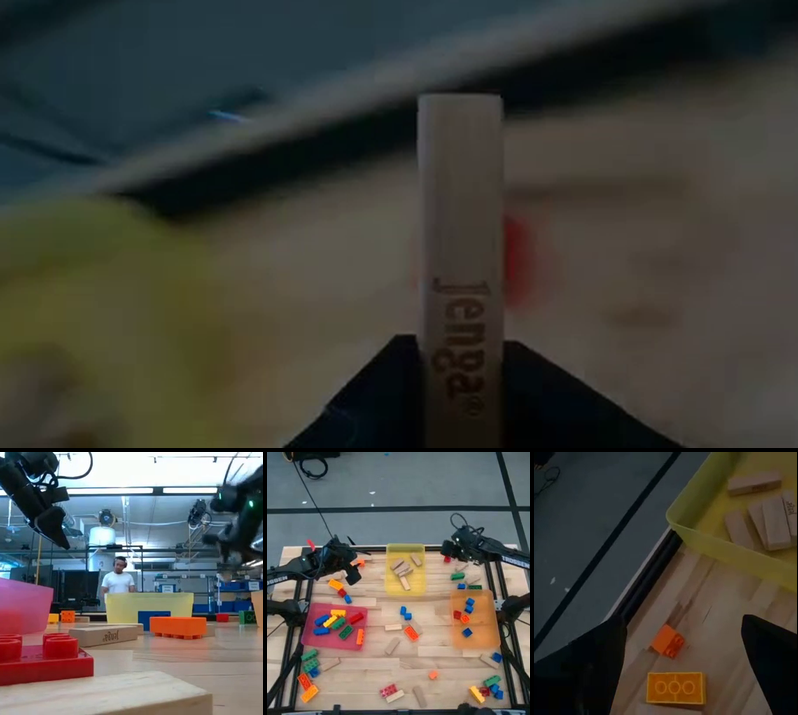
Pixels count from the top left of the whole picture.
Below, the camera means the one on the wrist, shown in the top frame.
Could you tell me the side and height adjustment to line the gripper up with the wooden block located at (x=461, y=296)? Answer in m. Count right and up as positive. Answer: [-0.001, +0.016]
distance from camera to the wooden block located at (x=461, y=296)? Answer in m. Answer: 0.096
